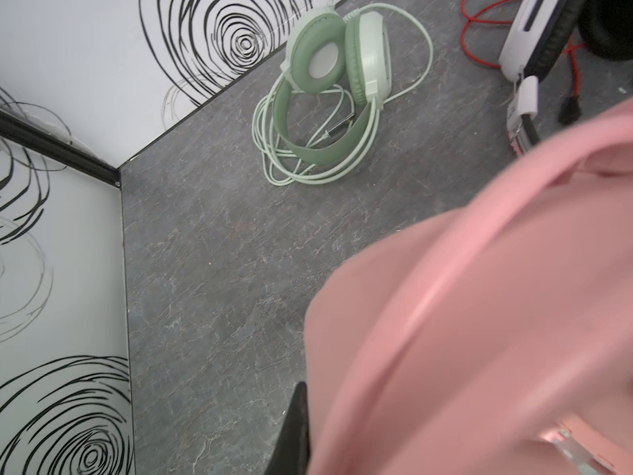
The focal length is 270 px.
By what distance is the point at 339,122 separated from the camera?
0.410 metres

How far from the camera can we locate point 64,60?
46.9 cm

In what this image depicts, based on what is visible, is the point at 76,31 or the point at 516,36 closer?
the point at 516,36

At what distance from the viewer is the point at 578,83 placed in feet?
1.020

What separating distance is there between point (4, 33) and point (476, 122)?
718 mm

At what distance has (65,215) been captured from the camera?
52.8 cm

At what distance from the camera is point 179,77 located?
0.548m

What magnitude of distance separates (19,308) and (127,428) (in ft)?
0.841

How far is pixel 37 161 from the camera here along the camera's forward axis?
1.726 ft

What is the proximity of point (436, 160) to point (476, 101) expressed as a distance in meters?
0.091

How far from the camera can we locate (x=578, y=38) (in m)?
0.324

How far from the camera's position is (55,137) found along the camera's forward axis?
56.6 centimetres

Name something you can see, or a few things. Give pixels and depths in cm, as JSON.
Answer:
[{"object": "white-and-black headset", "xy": [522, 50], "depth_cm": 27.7}]

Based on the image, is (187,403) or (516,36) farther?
(187,403)

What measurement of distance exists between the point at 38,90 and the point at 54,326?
1.326 feet

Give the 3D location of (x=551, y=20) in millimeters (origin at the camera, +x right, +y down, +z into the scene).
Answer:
(221, -190, 253)

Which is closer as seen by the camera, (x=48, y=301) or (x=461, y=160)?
(x=461, y=160)

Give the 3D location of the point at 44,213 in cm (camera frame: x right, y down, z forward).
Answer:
(-51.2, -4.1, 49.7)
